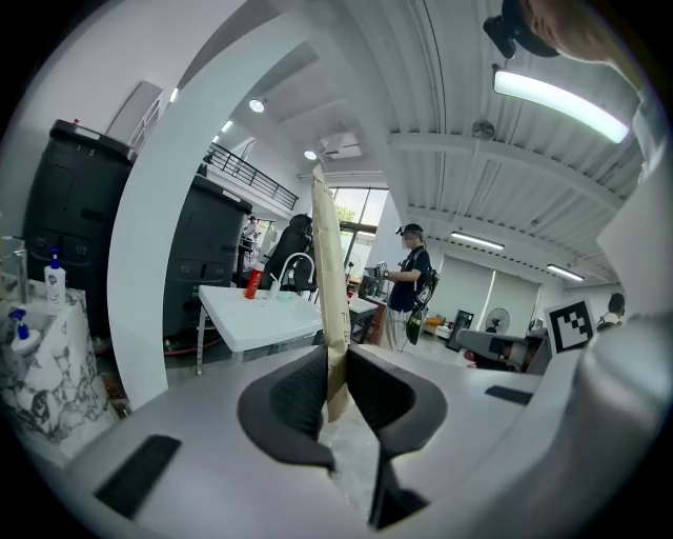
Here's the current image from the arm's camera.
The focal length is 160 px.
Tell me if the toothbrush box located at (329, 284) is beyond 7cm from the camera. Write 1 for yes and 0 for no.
1

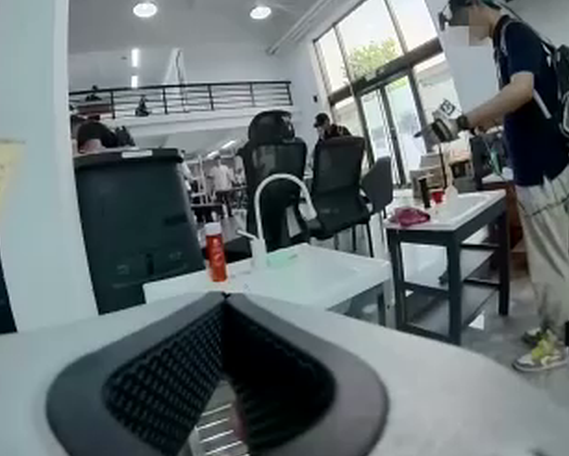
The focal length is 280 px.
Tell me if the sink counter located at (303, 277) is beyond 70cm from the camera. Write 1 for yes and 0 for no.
1

